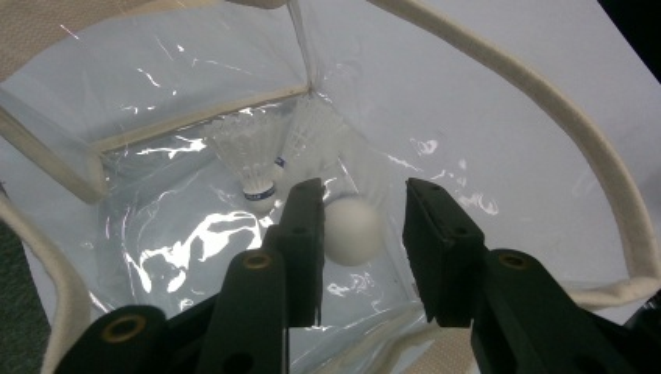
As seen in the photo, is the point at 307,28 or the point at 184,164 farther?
the point at 307,28

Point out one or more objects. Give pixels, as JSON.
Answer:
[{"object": "white ball", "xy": [353, 229]}]

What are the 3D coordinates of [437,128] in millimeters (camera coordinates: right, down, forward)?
(119, -66, 378)

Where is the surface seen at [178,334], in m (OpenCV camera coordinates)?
(-0.028, 0.027, 0.062)

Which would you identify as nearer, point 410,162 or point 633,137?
point 410,162

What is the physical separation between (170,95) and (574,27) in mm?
572

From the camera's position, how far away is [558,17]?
0.50 meters

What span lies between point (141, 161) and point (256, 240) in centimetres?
11.7

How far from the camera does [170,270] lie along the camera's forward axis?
0.881 feet

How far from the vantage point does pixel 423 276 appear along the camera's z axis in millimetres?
88

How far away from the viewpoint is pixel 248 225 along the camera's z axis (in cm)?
29.3

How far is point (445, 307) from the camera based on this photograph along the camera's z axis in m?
0.08

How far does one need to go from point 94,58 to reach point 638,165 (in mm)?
647

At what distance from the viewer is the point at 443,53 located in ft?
1.36

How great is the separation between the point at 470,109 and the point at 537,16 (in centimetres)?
22.3

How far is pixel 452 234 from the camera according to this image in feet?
0.24

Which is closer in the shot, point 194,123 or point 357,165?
point 194,123

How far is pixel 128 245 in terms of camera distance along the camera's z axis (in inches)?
10.42
